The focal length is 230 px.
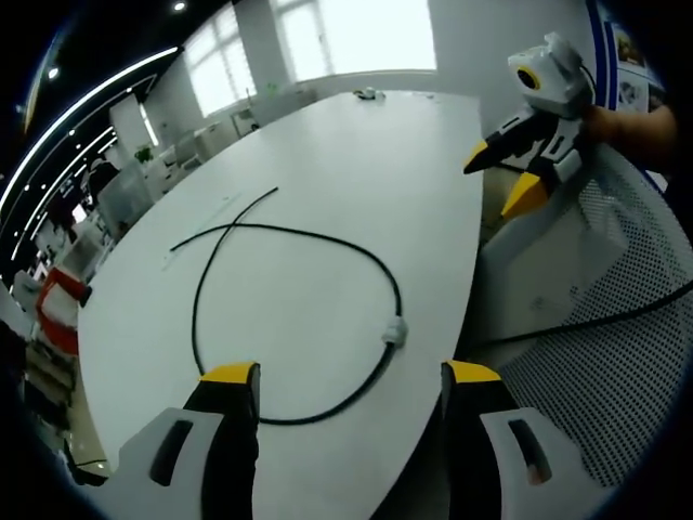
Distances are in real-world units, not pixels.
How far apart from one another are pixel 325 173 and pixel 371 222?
0.228 m

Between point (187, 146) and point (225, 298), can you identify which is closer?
point (225, 298)

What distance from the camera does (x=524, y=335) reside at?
16.5 cm

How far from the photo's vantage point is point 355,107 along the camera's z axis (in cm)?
102.7

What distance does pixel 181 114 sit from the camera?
2.929 meters

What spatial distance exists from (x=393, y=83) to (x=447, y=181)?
196.2 centimetres

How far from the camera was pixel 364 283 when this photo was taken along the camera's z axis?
0.301m

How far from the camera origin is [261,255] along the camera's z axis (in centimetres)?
37.0

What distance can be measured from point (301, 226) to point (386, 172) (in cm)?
23.3

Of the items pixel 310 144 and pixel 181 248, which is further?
pixel 310 144

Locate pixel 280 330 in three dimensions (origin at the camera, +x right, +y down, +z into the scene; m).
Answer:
(-0.086, 0.088, 0.271)

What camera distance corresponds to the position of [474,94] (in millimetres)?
1369

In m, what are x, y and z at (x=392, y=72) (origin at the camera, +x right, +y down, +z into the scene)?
(0.409, -1.786, 1.589)

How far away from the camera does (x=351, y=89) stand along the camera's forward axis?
1.870m

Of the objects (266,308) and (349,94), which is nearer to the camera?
(266,308)

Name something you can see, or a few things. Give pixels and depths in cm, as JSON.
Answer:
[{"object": "gland", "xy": [393, 332], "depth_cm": 23.0}]

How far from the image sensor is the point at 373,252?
0.333 metres

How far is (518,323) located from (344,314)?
0.657 feet
